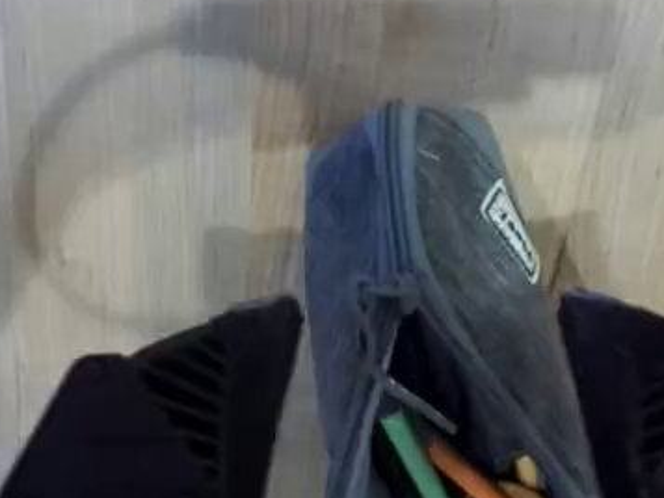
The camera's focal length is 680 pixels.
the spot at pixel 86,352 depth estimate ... 0.313 meters
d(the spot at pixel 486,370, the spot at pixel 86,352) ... 0.186 meters
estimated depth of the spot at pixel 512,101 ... 0.270 meters
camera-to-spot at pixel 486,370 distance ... 0.210 meters
